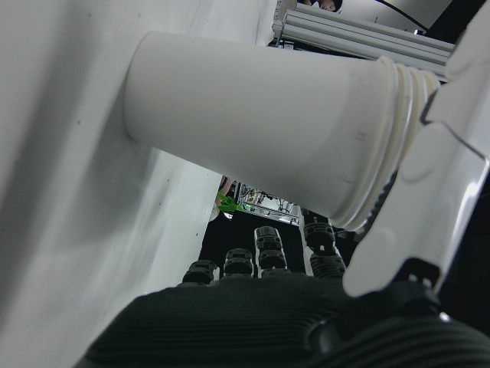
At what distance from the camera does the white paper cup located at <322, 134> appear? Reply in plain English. The camera is separated from the white paper cup located at <322, 134> by 138 mm.
